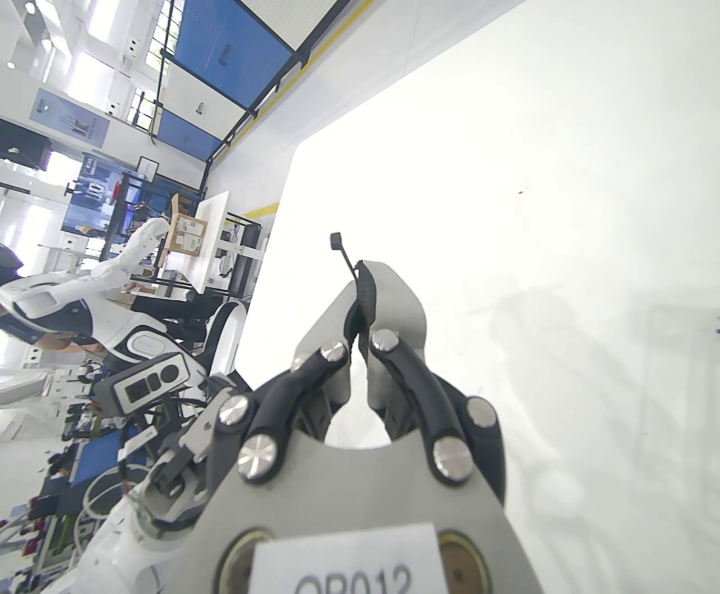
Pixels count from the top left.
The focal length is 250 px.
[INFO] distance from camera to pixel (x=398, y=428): 8.2 cm
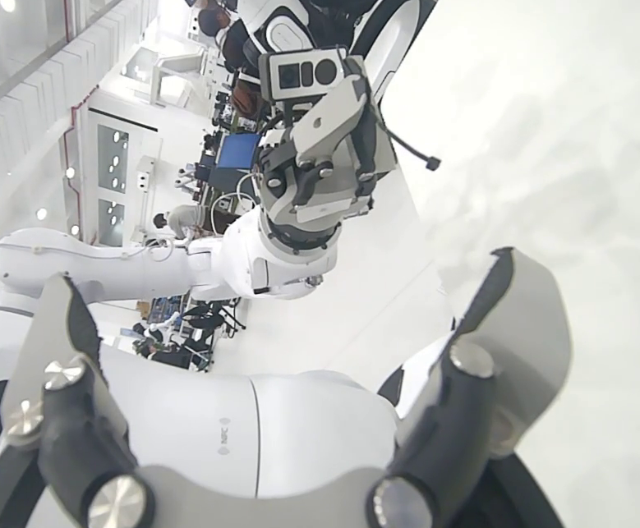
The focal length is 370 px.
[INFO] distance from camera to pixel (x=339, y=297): 205.8 cm
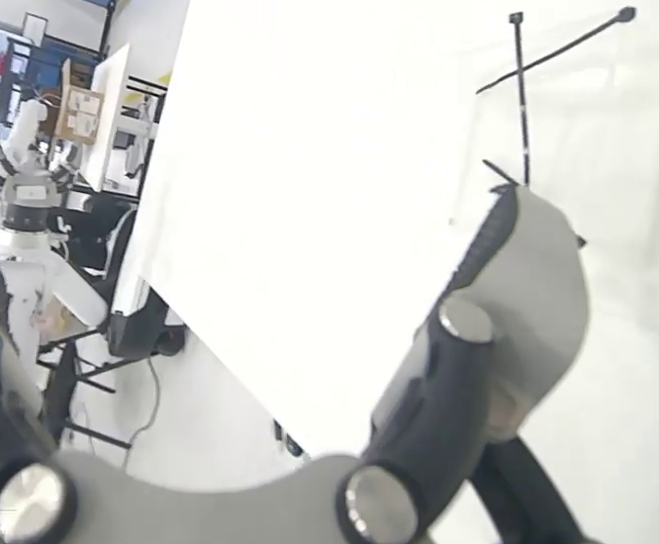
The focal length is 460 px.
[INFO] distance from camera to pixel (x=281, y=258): 44.5 cm
